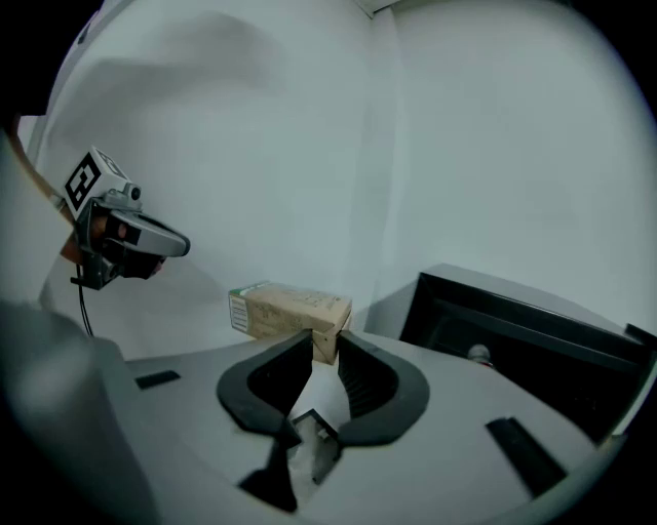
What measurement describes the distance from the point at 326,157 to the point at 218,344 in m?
0.633

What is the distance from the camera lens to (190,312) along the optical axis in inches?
10.79

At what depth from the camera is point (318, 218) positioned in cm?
47.6

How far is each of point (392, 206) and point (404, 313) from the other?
361 millimetres

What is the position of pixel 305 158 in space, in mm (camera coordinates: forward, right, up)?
(394, -66, 288)

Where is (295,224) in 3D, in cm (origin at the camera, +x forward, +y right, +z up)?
(42.6, -9.4, 10.0)

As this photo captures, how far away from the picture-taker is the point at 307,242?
469mm

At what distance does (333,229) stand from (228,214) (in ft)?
1.072

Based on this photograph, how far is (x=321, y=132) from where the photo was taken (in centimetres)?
40.3

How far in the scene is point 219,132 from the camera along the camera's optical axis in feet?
0.761

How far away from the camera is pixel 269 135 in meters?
0.308

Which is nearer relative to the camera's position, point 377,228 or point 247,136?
point 247,136

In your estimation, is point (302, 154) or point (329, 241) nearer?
point (302, 154)

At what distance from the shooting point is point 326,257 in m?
0.536

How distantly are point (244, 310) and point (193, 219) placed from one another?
0.268 metres

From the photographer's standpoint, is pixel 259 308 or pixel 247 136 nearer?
pixel 259 308

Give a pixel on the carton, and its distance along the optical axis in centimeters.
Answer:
[290, 312], 11.4 centimeters

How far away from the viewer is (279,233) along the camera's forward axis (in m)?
0.401
